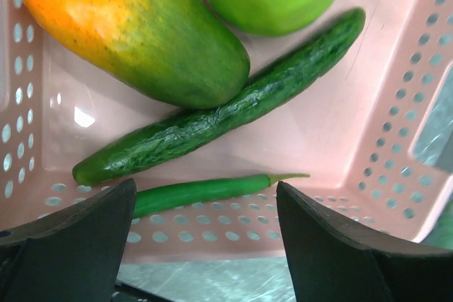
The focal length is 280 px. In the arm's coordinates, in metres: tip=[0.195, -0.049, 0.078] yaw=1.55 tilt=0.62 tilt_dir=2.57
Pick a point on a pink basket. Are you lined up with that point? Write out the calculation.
Pink basket: at (351, 123)
Spot straight below the gripper: (185, 157)
Offset right in the image ≈ 0.162 m
Offset up in the image ≈ 0.006 m
Image right, in the arm's axes = (cos(yaw), sin(yaw)) = (cos(1.55), sin(1.55)) = (0.021, 1.000)
Image up, in the arm's axes = (-sin(yaw), cos(yaw)) = (-1.000, 0.021)
Move = offset right × image right + offset up × image up = 0.162 × (0.021, 1.000) + 0.006 × (-1.000, 0.021) = (-0.003, 0.162) m
New position = tip + move = (0.195, -0.049) + (-0.003, 0.162) = (0.192, 0.113) m
Distance to move = √((-0.003)² + 0.162²) = 0.162 m
Lined up (within 0.02 m)? 0.162 ≥ 0.02, so no
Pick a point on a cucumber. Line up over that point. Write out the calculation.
Cucumber: at (162, 141)
Spot straight below the gripper: (185, 157)
Offset right in the image ≈ -0.015 m
Offset up in the image ≈ 0.015 m
Image right, in the arm's axes = (cos(yaw), sin(yaw)) = (cos(1.55), sin(1.55)) = (0.021, 1.000)
Image up, in the arm's axes = (-sin(yaw), cos(yaw)) = (-1.000, 0.021)
Move = offset right × image right + offset up × image up = -0.015 × (0.021, 1.000) + 0.015 × (-1.000, 0.021) = (-0.015, -0.015) m
New position = tip + move = (0.195, -0.049) + (-0.015, -0.015) = (0.180, -0.064) m
Distance to move = √((-0.015)² + (-0.015)²) = 0.021 m
Lined up to begin with (within 0.02 m)? 0.021 ≥ 0.02, so no
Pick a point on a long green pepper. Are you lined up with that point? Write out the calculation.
Long green pepper: at (158, 199)
Spot straight below the gripper: (185, 157)
Offset right in the image ≈ -0.023 m
Offset up in the image ≈ -0.018 m
Image right, in the arm's axes = (cos(yaw), sin(yaw)) = (cos(1.55), sin(1.55)) = (0.021, 1.000)
Image up, in the arm's axes = (-sin(yaw), cos(yaw)) = (-1.000, 0.021)
Move = offset right × image right + offset up × image up = -0.023 × (0.021, 1.000) + (-0.018) × (-1.000, 0.021) = (0.018, -0.023) m
New position = tip + move = (0.195, -0.049) + (0.018, -0.023) = (0.213, -0.072) m
Distance to move = √(0.018² + (-0.023)²) = 0.029 m
Lined up (within 0.02 m)? 0.029 ≥ 0.02, so no
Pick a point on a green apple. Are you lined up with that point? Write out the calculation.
Green apple: at (263, 17)
Spot straight below the gripper: (185, 157)
Offset right in the image ≈ 0.040 m
Offset up in the image ≈ 0.086 m
Image right, in the arm's axes = (cos(yaw), sin(yaw)) = (cos(1.55), sin(1.55)) = (0.021, 1.000)
Image up, in the arm's axes = (-sin(yaw), cos(yaw)) = (-1.000, 0.021)
Move = offset right × image right + offset up × image up = 0.040 × (0.021, 1.000) + 0.086 × (-1.000, 0.021) = (-0.085, 0.042) m
New position = tip + move = (0.195, -0.049) + (-0.085, 0.042) = (0.110, -0.007) m
Distance to move = √((-0.085)² + 0.042²) = 0.095 m
Lined up (within 0.02 m)? 0.095 ≥ 0.02, so no
